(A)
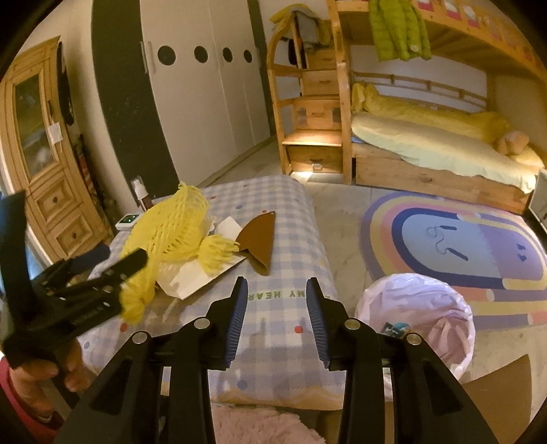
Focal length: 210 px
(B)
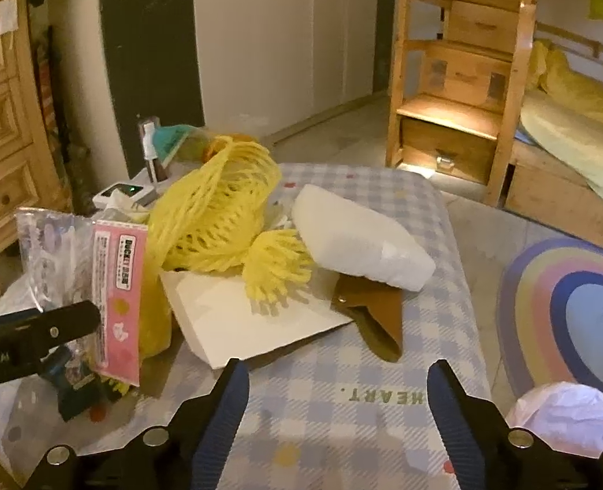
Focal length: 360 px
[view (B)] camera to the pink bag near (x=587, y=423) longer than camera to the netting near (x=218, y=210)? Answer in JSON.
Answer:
{"result": true}
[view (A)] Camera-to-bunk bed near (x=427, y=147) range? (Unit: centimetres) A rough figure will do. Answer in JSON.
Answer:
{"result_cm": 92}
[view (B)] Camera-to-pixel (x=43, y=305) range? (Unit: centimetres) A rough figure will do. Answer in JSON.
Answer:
{"result_cm": 19}
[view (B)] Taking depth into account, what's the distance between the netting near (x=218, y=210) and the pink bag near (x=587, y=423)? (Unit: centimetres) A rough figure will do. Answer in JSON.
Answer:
{"result_cm": 53}
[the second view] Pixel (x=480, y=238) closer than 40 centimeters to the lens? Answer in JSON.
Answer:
{"result": false}
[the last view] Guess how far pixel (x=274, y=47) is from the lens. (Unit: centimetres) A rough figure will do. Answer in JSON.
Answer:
{"result_cm": 147}
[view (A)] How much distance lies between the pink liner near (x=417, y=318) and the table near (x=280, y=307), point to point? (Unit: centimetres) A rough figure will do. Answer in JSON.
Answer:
{"result_cm": 42}
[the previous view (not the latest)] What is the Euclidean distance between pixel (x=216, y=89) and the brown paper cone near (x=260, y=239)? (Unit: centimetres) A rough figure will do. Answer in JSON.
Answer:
{"result_cm": 174}
